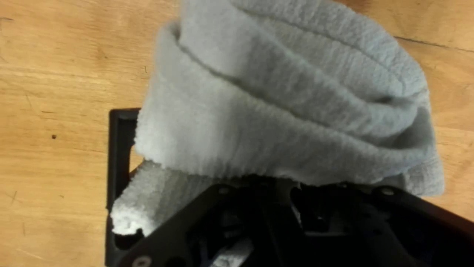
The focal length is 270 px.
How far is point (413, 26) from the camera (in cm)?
25.0
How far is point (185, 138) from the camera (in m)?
0.13
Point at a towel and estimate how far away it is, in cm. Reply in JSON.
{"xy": [287, 97], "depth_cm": 12.6}
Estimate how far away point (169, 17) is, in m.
0.23
